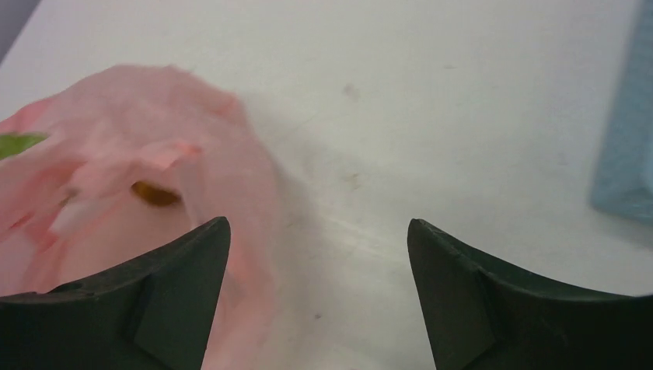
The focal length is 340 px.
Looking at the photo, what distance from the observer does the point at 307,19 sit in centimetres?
38.9

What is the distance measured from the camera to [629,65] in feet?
1.010

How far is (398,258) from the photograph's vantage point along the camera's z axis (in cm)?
30.1

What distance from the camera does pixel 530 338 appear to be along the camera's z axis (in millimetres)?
63

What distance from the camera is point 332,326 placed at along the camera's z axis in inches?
11.61

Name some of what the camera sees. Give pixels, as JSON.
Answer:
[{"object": "pink film", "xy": [114, 200]}]

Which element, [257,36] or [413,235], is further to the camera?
[257,36]

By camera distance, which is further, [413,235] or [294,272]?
[294,272]

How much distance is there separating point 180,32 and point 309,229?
302 mm

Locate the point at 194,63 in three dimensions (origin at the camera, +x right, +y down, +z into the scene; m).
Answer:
(-0.157, -0.145, 0.399)

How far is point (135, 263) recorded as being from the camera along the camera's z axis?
0.308ft

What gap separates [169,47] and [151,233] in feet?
0.753

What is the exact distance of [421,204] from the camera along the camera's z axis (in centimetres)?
31.0

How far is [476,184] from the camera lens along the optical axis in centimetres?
30.7

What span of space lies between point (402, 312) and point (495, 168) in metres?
0.154

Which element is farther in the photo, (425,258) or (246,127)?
(246,127)

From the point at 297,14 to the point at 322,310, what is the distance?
326mm

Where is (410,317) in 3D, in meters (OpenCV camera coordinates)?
(0.072, 0.113, 0.286)
